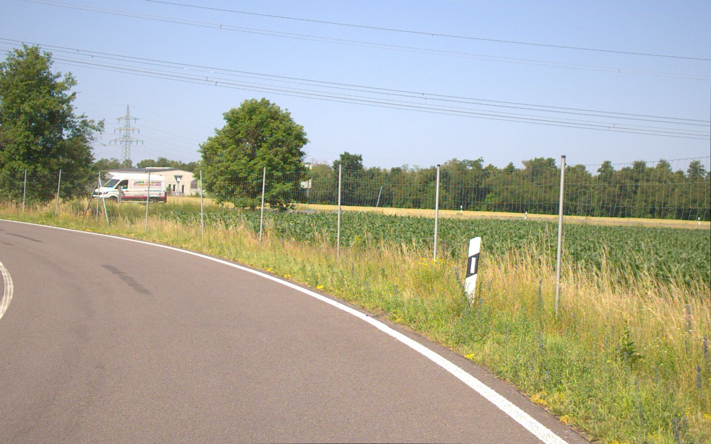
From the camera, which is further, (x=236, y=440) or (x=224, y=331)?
(x=224, y=331)

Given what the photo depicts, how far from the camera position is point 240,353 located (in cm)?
1236

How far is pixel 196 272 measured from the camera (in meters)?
23.1

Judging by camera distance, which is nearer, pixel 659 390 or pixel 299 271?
pixel 659 390

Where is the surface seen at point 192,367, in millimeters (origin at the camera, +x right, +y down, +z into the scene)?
(-1444, 1337, 11384)

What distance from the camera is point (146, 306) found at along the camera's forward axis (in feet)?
55.7

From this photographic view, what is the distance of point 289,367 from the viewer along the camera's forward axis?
11236mm

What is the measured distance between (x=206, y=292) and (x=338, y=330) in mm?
5366

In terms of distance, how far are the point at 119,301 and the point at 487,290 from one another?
5.51m

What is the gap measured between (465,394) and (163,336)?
193 inches

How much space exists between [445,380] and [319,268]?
38.4 ft

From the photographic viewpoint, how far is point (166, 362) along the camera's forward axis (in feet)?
38.2

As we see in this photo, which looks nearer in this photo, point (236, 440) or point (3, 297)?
point (236, 440)

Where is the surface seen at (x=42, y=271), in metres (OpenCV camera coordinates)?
(-5.71, 0.99, 23.34)

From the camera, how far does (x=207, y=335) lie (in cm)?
1367

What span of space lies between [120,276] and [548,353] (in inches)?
472

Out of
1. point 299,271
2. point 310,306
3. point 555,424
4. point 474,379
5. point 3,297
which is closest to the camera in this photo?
point 555,424

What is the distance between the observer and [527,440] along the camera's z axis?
7.96 meters

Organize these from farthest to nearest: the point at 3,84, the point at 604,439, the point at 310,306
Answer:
the point at 3,84, the point at 310,306, the point at 604,439

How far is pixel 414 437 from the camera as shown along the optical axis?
811 cm

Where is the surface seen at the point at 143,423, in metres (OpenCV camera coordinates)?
(-1.43, 1.39, 8.62)

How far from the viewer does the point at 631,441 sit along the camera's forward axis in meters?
7.61

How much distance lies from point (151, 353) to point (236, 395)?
2.76m
